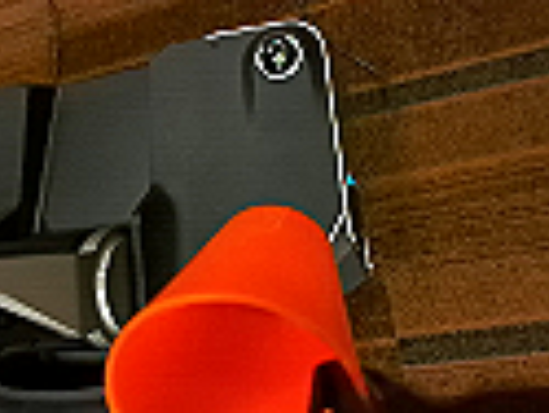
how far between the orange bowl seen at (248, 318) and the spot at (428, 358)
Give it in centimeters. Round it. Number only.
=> 58
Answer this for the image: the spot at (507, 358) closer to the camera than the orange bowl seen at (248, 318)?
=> No.
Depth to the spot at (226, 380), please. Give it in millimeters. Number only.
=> 165
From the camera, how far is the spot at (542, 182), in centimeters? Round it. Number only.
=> 63
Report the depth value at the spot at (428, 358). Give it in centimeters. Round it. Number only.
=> 65
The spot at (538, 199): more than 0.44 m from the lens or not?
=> Yes.
